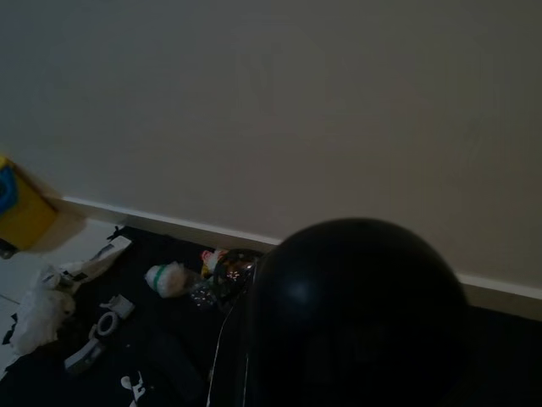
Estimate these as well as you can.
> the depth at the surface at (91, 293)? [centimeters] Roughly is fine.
It's 75 cm away.
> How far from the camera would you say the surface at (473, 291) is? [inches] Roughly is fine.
Roughly 20 in.
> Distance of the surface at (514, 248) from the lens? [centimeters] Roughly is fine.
About 44 cm from the camera.
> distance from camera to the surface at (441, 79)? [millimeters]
Close to 320 mm.
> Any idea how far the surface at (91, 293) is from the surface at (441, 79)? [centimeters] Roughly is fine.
They're about 77 cm apart.
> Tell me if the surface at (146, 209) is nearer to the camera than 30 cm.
nope
